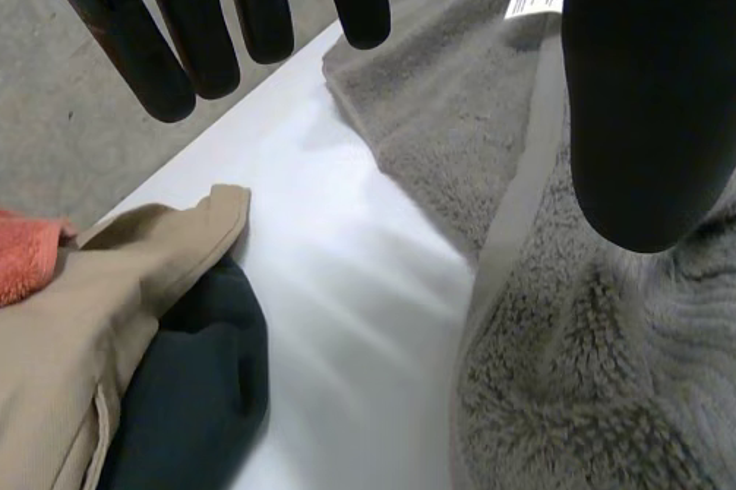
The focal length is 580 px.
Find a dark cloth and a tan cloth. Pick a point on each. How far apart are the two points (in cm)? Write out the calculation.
Dark cloth: pixel (196, 392), depth ≈ 21.0 cm
Tan cloth: pixel (15, 392), depth ≈ 19.2 cm
Offset in the image plane ≈ 5.7 cm
Depth offset = 21.0 - 19.2 = 1.8 cm
Distance = sqrt(offset in the image plane^2 + depth offset^2) = sqrt(5.7^2 + 1.8^2) = 6.0 cm
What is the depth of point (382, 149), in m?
0.33
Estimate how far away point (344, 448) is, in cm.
19.6
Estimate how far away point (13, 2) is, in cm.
52.5
